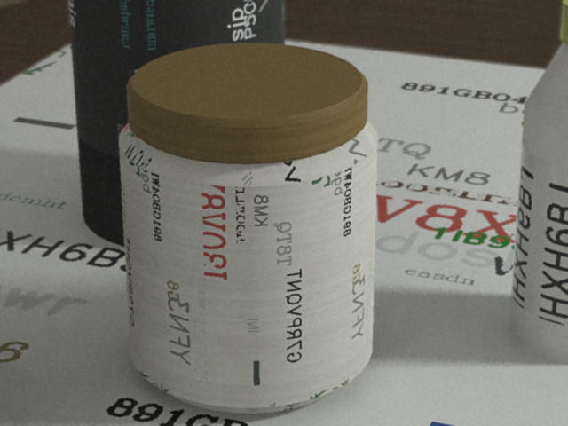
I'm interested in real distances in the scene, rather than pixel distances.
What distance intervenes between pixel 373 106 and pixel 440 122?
0.040m

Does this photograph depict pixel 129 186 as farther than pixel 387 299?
No

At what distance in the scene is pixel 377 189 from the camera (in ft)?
2.135

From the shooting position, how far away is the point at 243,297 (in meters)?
0.457

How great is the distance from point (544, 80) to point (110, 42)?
0.172 m

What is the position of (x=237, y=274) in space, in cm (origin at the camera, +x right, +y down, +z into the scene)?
(-1.5, 1.9, 45.3)

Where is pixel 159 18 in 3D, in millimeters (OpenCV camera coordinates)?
(-47, -74, 551)

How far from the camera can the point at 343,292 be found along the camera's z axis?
47.1 cm

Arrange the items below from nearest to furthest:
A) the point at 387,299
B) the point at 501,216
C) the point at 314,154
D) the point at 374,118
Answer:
the point at 314,154
the point at 387,299
the point at 501,216
the point at 374,118

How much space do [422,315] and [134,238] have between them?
12.7 cm

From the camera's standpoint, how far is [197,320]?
0.464m

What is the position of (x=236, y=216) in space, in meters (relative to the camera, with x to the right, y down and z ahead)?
(-0.015, 0.001, 0.445)

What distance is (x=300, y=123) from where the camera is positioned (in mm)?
440

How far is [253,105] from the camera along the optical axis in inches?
17.65

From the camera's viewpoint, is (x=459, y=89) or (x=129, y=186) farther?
(x=459, y=89)

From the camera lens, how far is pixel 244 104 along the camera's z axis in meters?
0.449

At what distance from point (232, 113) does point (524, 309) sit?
0.141m

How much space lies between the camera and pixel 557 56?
1.600 feet

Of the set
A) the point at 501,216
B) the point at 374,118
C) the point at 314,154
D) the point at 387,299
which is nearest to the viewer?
the point at 314,154

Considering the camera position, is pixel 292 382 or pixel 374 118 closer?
pixel 292 382

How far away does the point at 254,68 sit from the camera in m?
0.480

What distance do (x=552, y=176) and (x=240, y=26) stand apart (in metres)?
0.144

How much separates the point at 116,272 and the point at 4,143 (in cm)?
15.5
